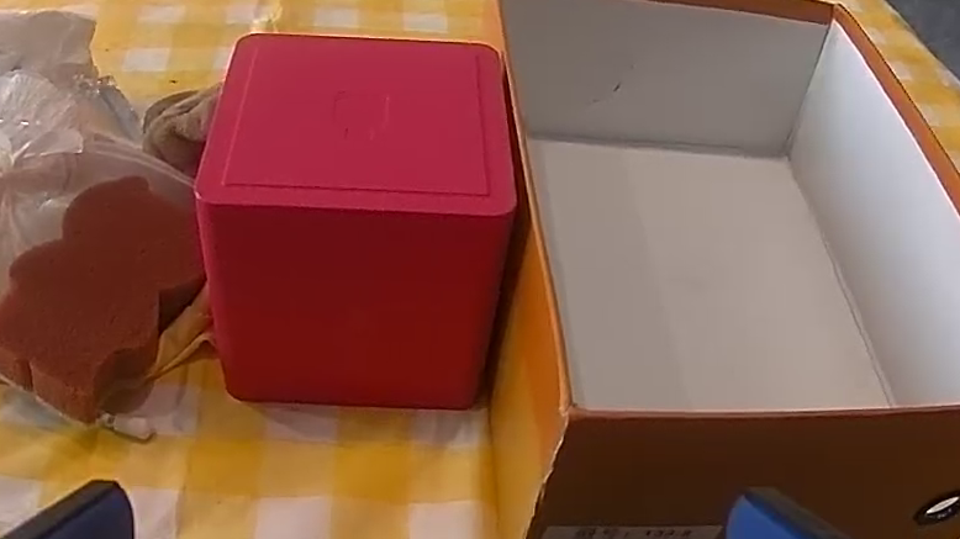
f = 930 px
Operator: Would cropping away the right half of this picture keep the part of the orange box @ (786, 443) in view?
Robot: no
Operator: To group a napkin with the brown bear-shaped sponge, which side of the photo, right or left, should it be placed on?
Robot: left
